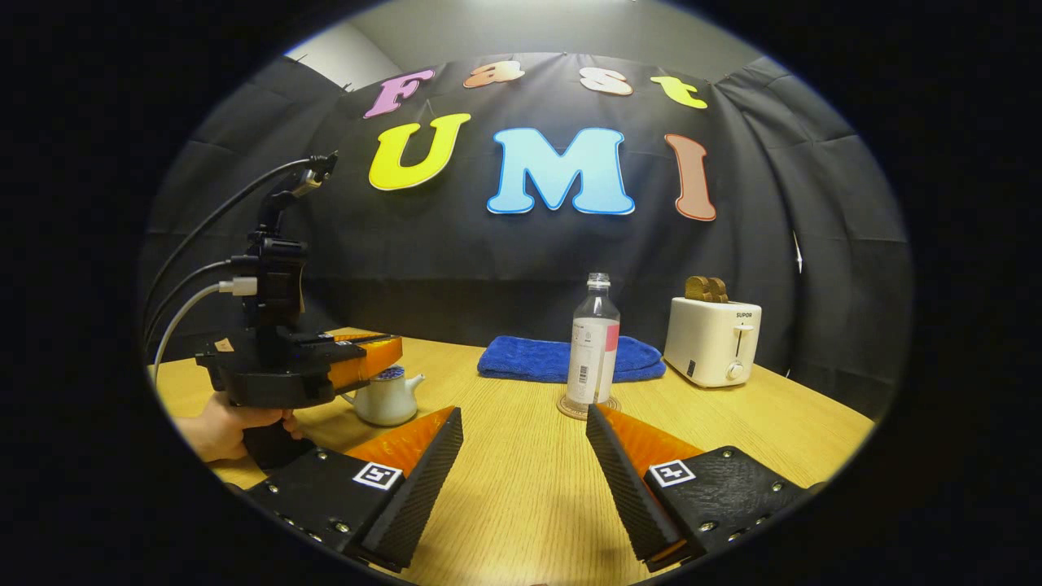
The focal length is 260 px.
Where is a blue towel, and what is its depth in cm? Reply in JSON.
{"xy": [518, 359], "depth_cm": 46.1}
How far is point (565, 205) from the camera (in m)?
0.583
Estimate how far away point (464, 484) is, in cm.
16.3
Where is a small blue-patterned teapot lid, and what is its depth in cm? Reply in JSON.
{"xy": [396, 371], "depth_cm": 26.1}
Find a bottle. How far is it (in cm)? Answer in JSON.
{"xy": [595, 318], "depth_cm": 30.0}
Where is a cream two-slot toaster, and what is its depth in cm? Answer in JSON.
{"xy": [714, 328], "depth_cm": 33.1}
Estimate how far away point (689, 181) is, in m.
0.545
